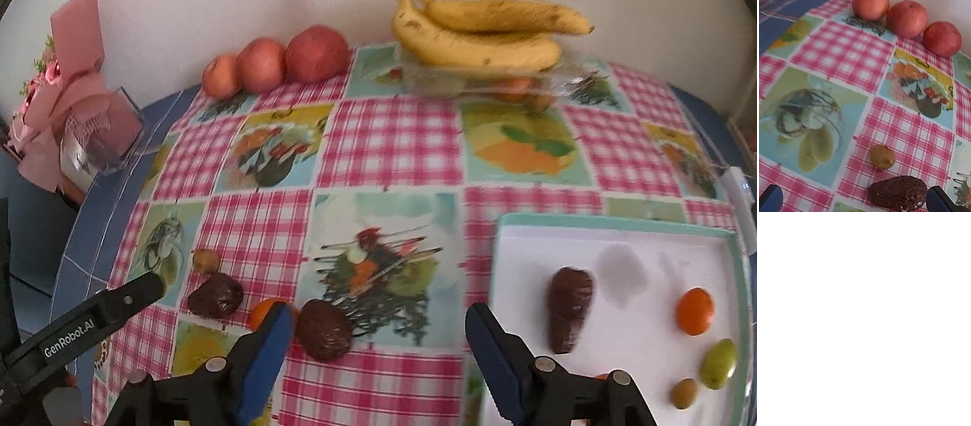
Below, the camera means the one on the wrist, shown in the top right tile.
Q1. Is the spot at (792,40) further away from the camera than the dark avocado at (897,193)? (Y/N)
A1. Y.

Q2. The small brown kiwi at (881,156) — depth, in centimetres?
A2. 16.2 cm.

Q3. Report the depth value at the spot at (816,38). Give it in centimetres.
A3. Around 25.0 cm.

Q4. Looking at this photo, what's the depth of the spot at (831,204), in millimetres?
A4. That's 142 mm.

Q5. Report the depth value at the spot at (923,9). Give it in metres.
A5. Looks like 0.284 m.

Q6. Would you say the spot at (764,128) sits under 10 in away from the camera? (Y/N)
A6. Y.

